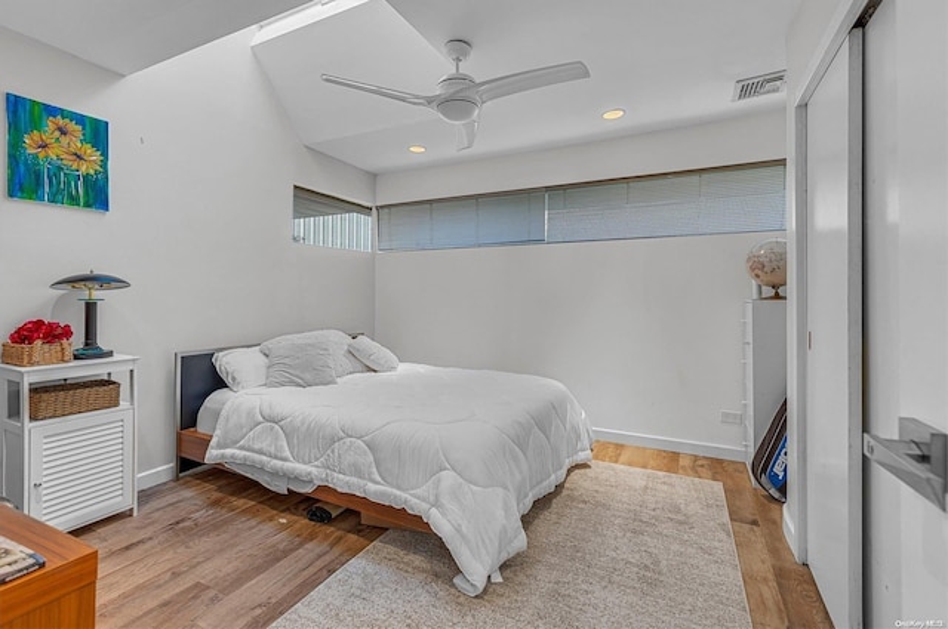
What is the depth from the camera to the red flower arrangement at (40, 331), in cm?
230.1
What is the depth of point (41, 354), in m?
2.230
